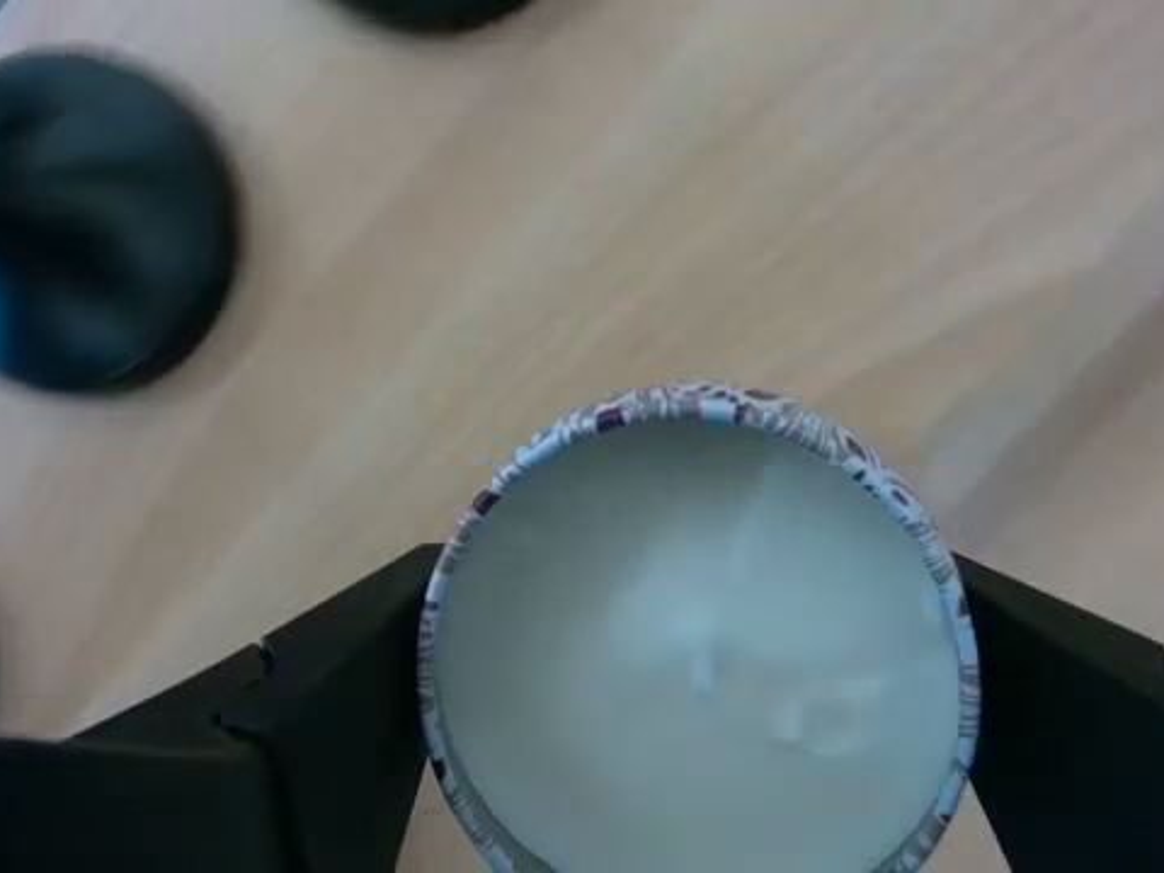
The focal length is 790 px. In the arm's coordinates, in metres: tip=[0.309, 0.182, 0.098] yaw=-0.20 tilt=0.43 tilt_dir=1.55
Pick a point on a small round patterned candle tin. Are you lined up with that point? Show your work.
Small round patterned candle tin: at (694, 646)
Spot straight below the gripper: (689, 579)
Offset right in the picture ≈ 0.000 m
Offset up in the picture ≈ -0.005 m
Picture right, in the arm's axes = (cos(yaw), sin(yaw)) = (cos(-0.20), sin(-0.20)) = (0.980, -0.199)
Picture up, in the arm's axes = (-sin(yaw), cos(yaw)) = (0.199, 0.980)
Move = offset right × picture right + offset up × picture up = 0.000 × (0.980, -0.199) + (-0.005) × (0.199, 0.980) = (-0.001, -0.005) m
New position = tip + move = (0.309, 0.182) + (-0.001, -0.005) = (0.308, 0.177) m
Length of the move = √((-0.001)² + (-0.005)²) = 0.005 m
Lined up (within 0.02 m)? 0.005 < 0.02, so yes
